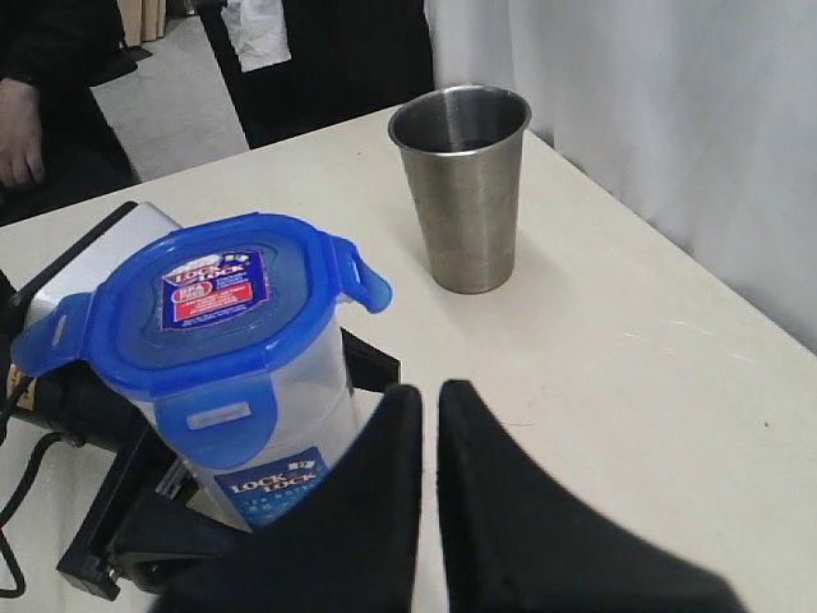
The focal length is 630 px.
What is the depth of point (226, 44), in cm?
65.8
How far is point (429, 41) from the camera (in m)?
0.680
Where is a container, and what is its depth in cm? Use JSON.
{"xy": [213, 331], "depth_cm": 18.5}
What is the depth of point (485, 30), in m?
0.602
